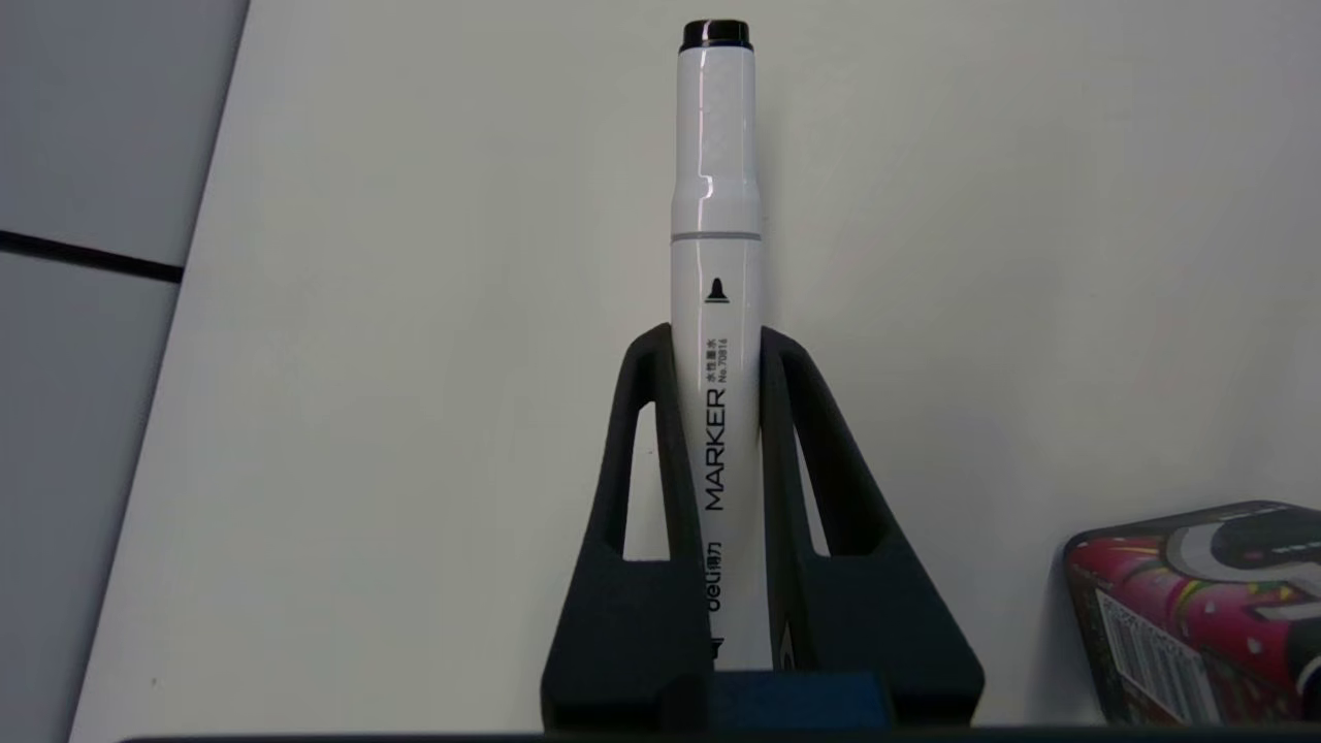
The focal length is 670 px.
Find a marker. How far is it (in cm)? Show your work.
Pixel: (715, 259)
Edge pixels: (673, 344), (760, 343)
Span in pixels = sqrt((760 - 673)^2 + (344 - 343)^2) = 87 px
Physical span ≈ 1.6 cm
Depth = focal length * physical span / span in pixels = 670 * 1.6 / 87 = 12.3 cm
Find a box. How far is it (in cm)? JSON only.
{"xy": [1203, 618], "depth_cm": 9.0}
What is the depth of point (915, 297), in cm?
14.8
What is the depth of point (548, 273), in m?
0.17
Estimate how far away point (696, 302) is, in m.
0.12
